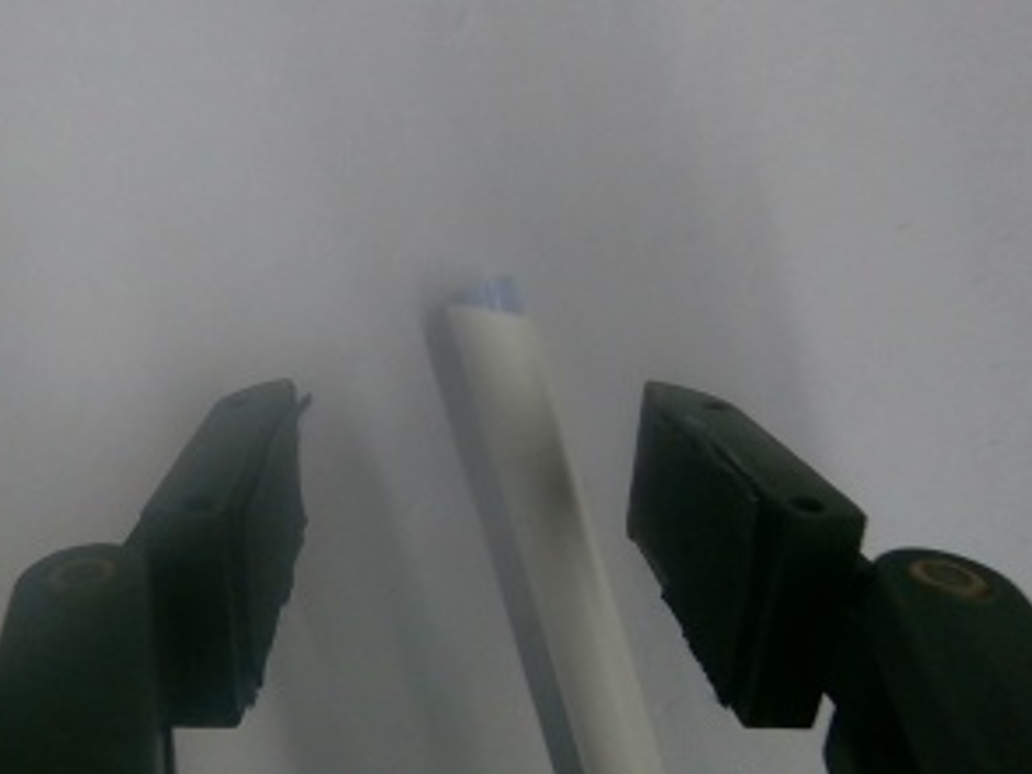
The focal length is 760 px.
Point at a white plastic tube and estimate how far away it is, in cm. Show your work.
Location: (536, 506)
Edge pixels: (505, 584), (600, 557)
Apparent span = √((600 − 505)² + (584 − 557)²) = 99 px
True span ≈ 1.7 cm
Distance = focal length × true span / apparent span = 760 × 1.7 / 99 = 13.1 cm
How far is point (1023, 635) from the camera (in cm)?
6.1
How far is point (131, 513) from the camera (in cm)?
12.4
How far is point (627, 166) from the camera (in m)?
0.139
